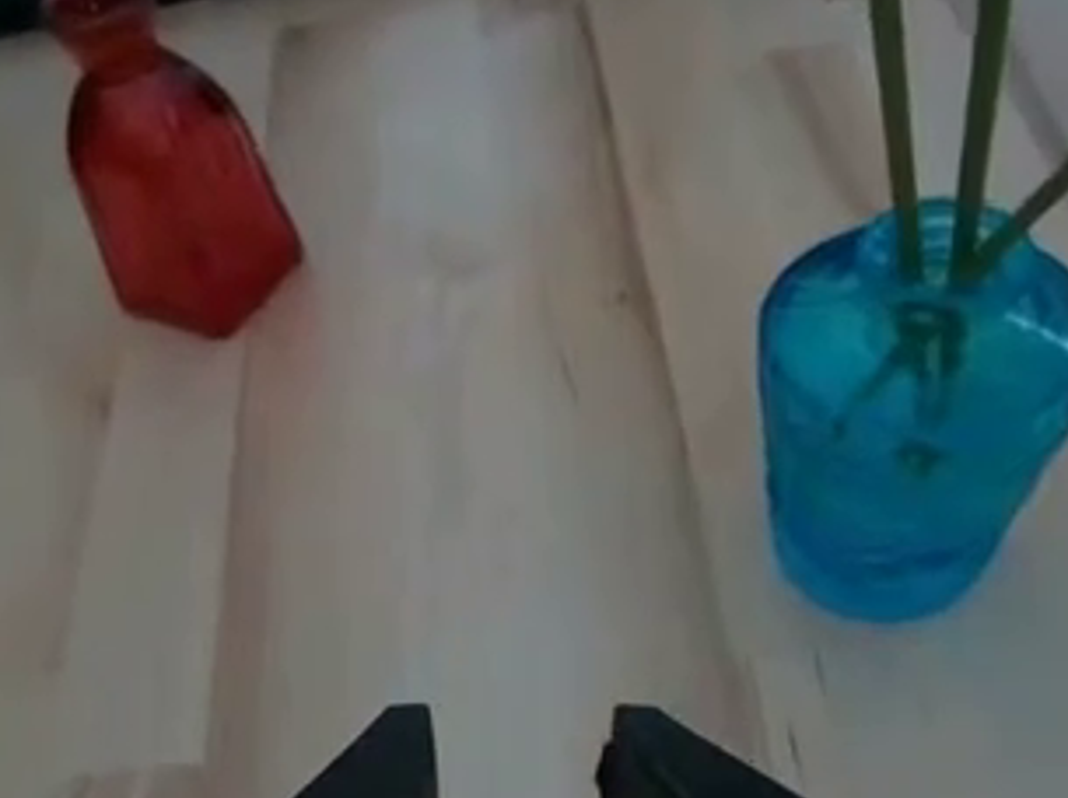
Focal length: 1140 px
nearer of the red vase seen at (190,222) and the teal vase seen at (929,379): the teal vase
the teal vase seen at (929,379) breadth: 6.8cm
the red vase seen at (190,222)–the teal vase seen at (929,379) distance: 23.7cm
